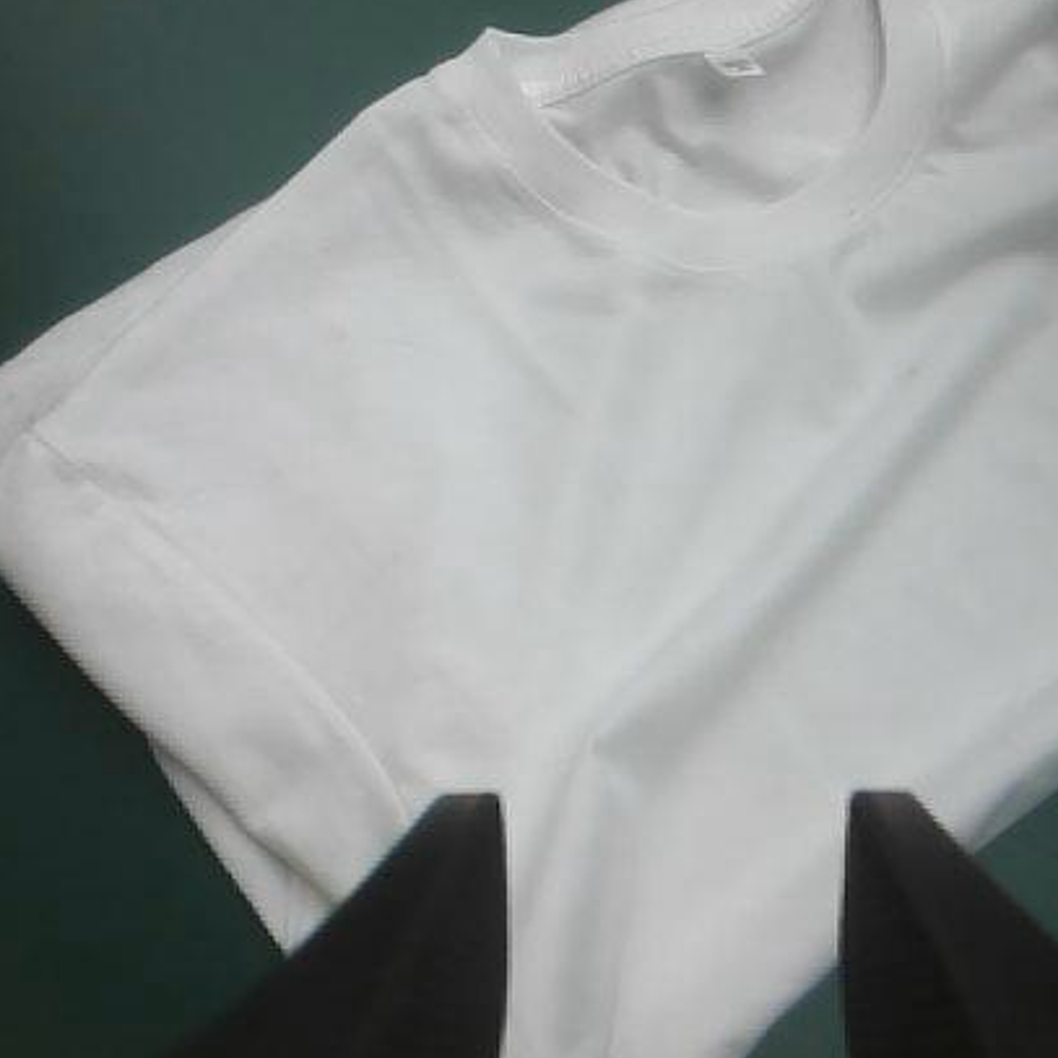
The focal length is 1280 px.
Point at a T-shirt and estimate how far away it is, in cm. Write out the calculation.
Pixel: (749, 401)
Endpoints: (454, 55), (1052, 789)
Span in the image = √((1052 - 454)² + (789 - 55)²) = 947 px
Physical span ≈ 30.9 cm
Depth = focal length · physical span / span in the image = 1280 · 30.9 / 947 = 41.8 cm
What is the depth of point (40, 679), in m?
0.364
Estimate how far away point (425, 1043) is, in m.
0.086
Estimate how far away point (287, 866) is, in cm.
34.9
